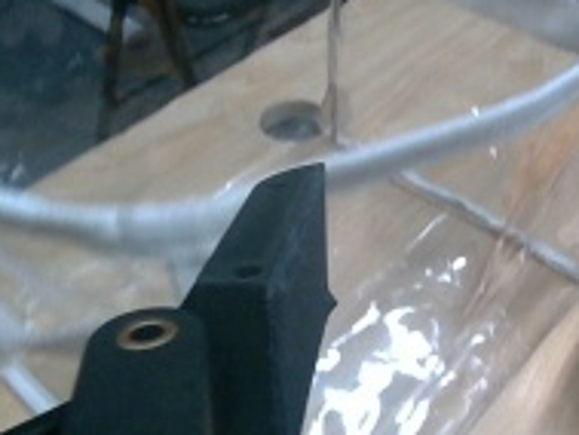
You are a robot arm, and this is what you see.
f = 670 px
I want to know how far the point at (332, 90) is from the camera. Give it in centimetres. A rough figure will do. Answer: 51 cm
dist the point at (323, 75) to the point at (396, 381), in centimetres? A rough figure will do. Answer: 28 cm
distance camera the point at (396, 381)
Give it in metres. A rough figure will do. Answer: 0.33 m
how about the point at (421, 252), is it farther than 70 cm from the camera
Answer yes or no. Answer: no
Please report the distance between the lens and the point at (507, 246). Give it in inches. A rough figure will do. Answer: 15 in
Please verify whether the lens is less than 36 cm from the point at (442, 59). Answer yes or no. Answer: no
